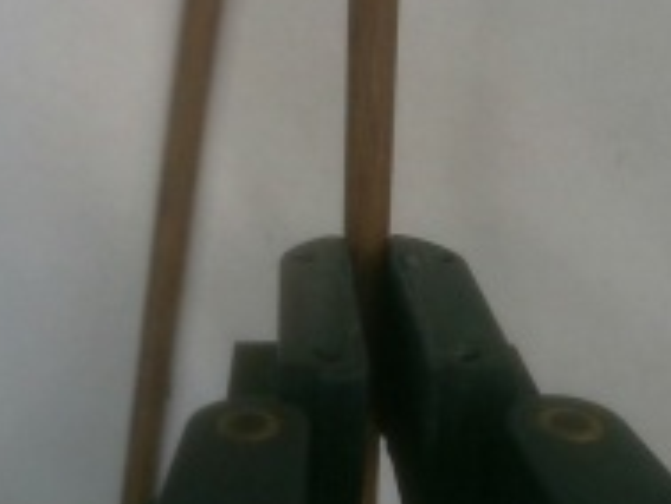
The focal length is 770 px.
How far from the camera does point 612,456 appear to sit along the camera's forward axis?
6.5 centimetres

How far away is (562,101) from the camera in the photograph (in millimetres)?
147

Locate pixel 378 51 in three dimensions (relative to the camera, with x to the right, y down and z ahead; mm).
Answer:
(5, -22, 86)

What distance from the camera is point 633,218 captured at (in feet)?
0.492

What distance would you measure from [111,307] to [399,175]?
0.058 meters

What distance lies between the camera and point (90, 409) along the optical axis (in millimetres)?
140

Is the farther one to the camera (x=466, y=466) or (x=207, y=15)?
(x=207, y=15)

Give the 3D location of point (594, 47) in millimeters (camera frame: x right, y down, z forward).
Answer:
(48, -38, 147)

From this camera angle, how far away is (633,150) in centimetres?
14.9

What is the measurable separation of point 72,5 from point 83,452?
3.21 inches

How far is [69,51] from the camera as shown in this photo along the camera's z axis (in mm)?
136

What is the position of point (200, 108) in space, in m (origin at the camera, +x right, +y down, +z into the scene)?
(-0.025, -0.026, 0.139)

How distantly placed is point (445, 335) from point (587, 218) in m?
0.082

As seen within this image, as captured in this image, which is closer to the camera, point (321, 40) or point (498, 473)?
point (498, 473)

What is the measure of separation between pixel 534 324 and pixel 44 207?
3.69 inches

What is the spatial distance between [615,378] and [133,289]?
0.306ft

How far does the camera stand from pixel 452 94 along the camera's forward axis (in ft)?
0.474

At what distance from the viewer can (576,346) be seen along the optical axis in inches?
5.92

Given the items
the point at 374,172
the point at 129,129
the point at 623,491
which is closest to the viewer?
the point at 623,491

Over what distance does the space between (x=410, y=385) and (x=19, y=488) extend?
0.309 feet

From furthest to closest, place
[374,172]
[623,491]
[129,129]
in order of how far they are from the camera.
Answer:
[129,129] → [374,172] → [623,491]

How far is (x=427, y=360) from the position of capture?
0.074 metres
